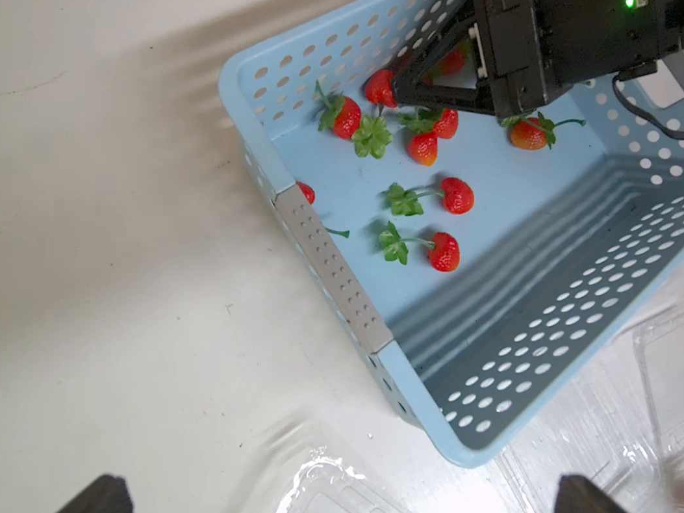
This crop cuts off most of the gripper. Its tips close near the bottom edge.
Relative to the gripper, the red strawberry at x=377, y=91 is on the right.
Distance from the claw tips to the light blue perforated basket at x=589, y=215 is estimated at 32.2 cm.
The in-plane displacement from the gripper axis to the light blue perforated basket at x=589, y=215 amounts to 19.3 cm right and 4.4 cm down.
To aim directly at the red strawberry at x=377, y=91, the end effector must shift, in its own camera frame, up.
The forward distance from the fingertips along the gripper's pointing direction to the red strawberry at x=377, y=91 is 25.4 cm.
